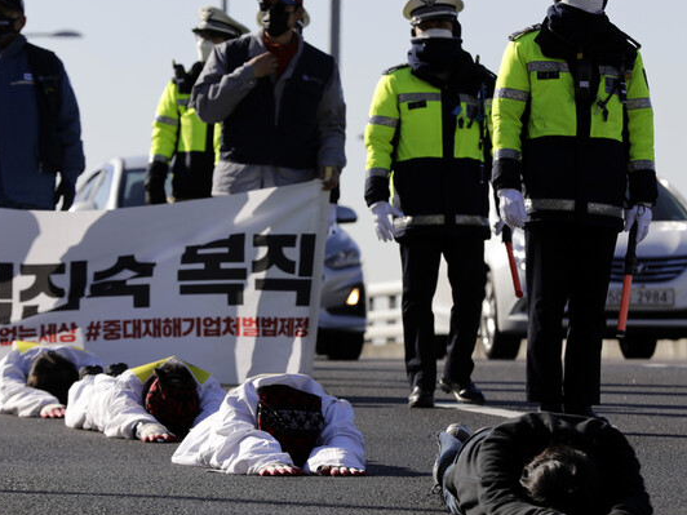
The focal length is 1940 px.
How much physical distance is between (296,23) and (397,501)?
202 inches

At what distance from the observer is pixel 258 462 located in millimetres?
7652

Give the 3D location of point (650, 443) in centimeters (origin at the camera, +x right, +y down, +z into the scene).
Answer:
(142, 86, 902)

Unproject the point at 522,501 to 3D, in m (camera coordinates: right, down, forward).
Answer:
(0.56, 0.76, 6.06)

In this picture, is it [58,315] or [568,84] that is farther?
[58,315]

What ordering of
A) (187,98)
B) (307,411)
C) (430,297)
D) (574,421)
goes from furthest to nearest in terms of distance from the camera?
1. (187,98)
2. (430,297)
3. (307,411)
4. (574,421)

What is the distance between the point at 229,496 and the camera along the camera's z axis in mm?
6943

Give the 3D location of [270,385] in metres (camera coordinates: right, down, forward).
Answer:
(-0.30, 0.52, 7.90)

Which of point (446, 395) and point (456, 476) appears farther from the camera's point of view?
point (446, 395)

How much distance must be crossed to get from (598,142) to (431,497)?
2738mm

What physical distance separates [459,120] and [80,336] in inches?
121

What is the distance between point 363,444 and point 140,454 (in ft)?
3.43

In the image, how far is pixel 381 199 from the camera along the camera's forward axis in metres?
11.5

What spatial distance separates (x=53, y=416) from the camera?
419 inches

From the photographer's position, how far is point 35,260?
1302 cm

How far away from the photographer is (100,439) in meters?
9.22

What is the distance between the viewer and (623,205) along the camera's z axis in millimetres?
9287

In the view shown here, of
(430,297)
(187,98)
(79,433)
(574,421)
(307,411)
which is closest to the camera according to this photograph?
(574,421)

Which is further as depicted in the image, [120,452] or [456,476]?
[120,452]

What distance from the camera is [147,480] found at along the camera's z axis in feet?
24.4

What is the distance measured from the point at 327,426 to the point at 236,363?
4.41m

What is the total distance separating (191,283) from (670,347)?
11617 mm

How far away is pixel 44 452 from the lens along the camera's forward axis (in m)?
8.55
